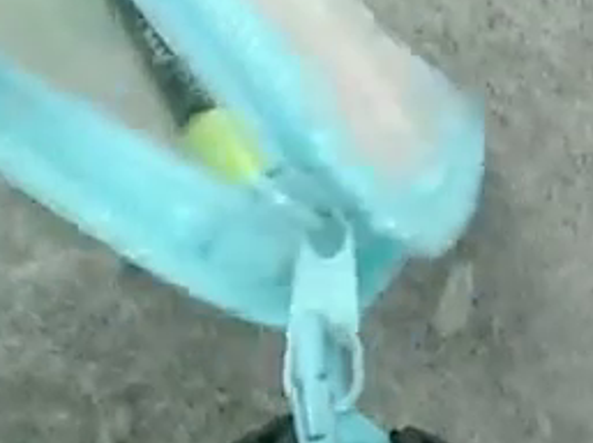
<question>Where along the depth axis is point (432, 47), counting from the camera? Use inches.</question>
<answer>13.2in</answer>
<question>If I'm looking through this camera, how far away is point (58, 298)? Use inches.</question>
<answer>11.2in</answer>
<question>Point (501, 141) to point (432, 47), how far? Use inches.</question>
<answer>1.5in</answer>
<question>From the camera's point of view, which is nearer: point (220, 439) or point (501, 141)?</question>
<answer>point (220, 439)</answer>
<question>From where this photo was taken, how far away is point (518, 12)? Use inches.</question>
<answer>13.7in</answer>
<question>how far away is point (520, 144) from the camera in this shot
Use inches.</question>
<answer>12.9in</answer>
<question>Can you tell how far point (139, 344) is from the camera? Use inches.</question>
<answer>11.2in</answer>
